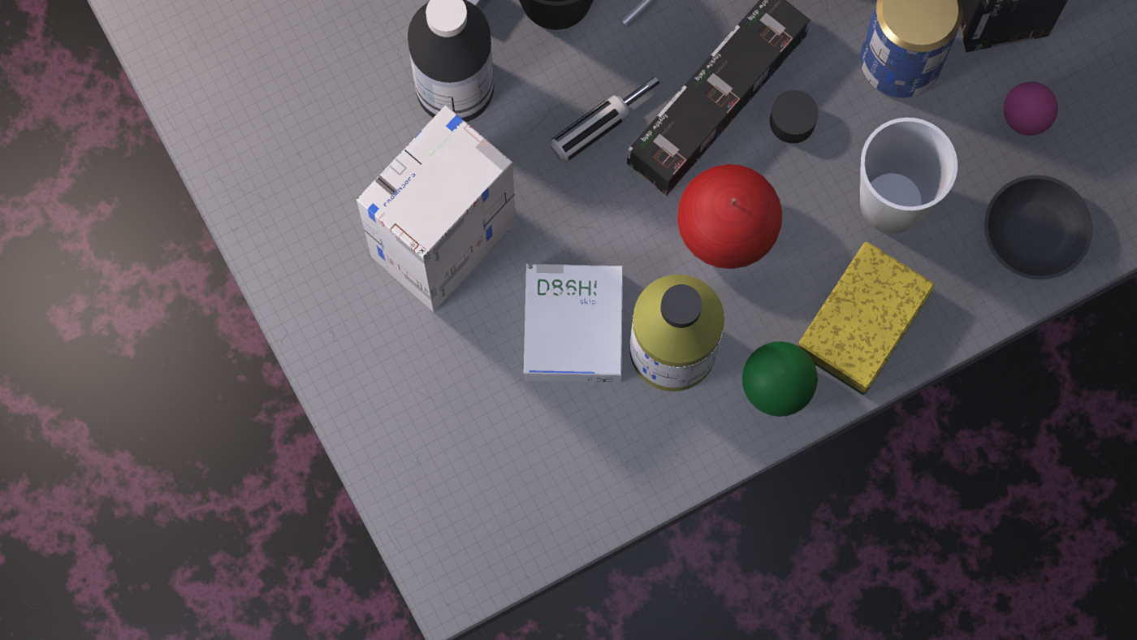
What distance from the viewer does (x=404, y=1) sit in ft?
7.226

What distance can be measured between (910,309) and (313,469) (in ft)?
3.262

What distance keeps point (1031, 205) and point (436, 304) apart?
0.478 meters

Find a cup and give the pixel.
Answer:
(905, 173)

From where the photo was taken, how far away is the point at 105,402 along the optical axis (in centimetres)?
294.8

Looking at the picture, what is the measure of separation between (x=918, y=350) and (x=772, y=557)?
81.0cm

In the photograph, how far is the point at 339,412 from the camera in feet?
6.969

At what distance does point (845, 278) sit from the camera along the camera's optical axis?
6.954ft

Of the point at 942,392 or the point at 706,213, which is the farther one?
the point at 942,392

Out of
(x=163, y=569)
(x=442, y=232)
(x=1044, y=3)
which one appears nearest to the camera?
(x=442, y=232)

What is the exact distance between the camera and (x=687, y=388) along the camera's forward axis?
6.979 ft

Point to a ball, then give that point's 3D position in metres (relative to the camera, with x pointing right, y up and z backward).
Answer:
[1031, 108], at (0.363, 0.166, -2.140)

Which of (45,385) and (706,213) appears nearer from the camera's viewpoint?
(706,213)

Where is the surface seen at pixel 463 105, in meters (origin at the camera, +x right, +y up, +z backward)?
(-0.083, 0.168, -2.137)

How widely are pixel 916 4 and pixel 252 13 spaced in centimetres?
53.5

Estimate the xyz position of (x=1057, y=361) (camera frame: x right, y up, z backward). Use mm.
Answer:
(532, -45, -2963)

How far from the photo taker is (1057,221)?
2158mm

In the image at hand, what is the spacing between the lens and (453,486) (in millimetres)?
2111

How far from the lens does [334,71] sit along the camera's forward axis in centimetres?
218.8
